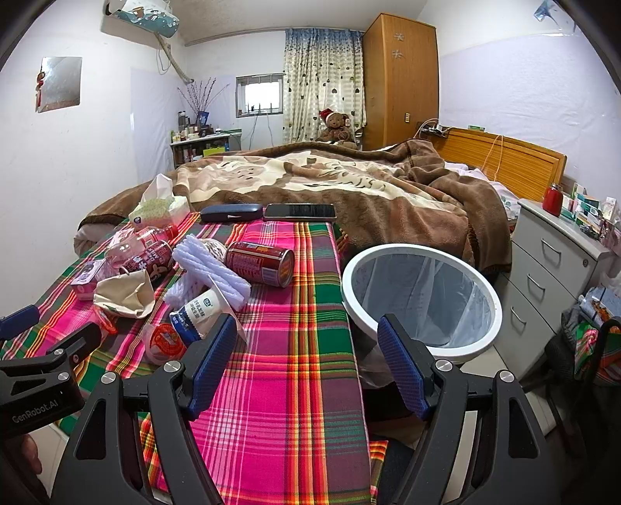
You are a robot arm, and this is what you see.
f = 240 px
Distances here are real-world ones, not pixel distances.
Q: What is the distance between the spot at (203, 115) and the spot at (366, 369), measured point to point?
A: Taking depth into account, the spot at (203, 115) and the spot at (366, 369) are 306.1 centimetres apart.
Q: What is the distance between the spot at (186, 293) and the spot at (339, 313), measured point to point?
A: Taking depth into account, the spot at (186, 293) and the spot at (339, 313) are 18.7 centimetres apart.
Q: What is the distance between the spot at (274, 275) and the spot at (287, 122), measured point to point?
A: Taking depth into account, the spot at (274, 275) and the spot at (287, 122) are 264.3 centimetres apart.
Q: What depth would a depth sensor at the camera report for the spot at (186, 293)?
A: The spot at (186, 293) has a depth from the camera of 26.4 centimetres.
